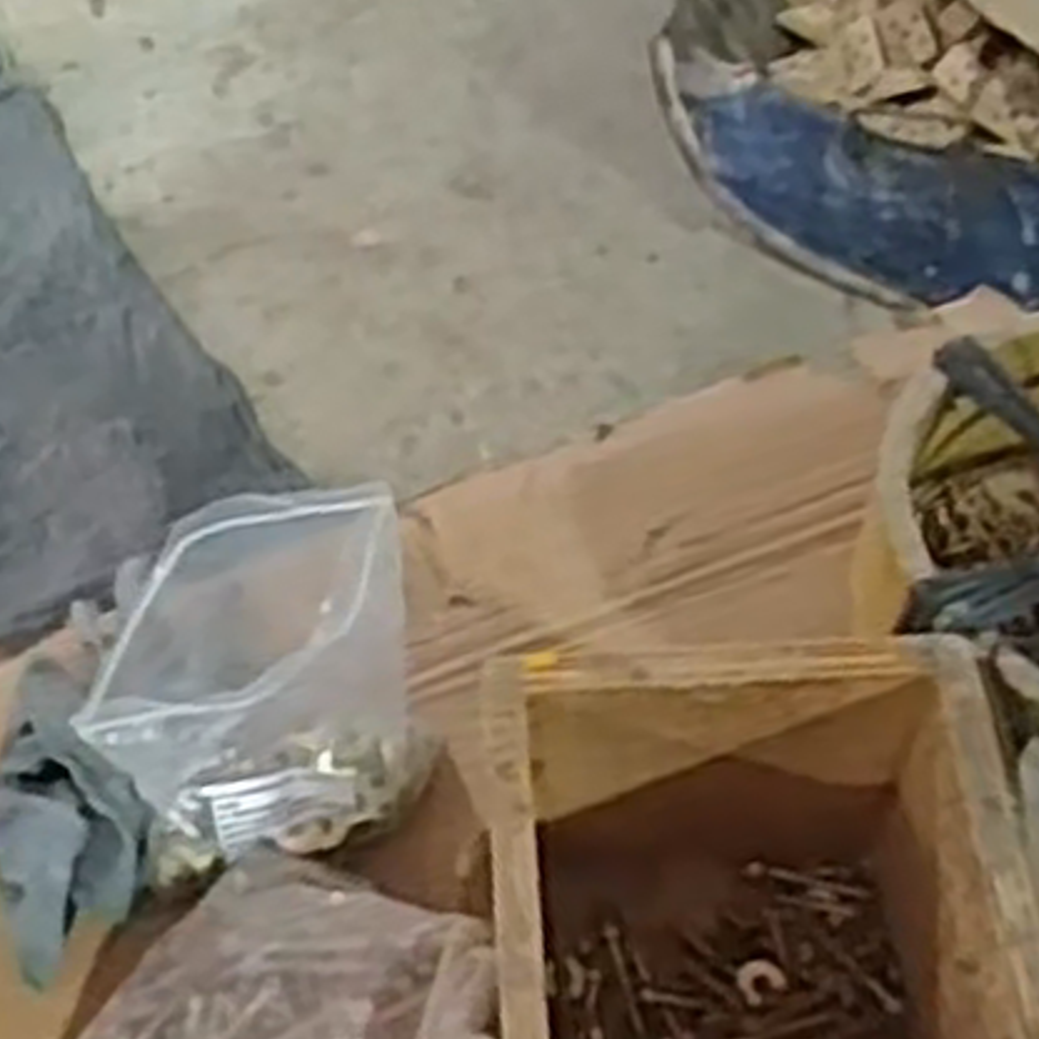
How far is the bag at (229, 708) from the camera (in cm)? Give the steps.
Opposite edges: (238, 498), (238, 859)
True size ≈ 14.7 cm
Size in the image = 859 − 498 = 361 px
Focal length ≈ 1830 px
Depth = focal length × true size / size in the image = 1830 × 14.7 / 361 = 74.5 cm
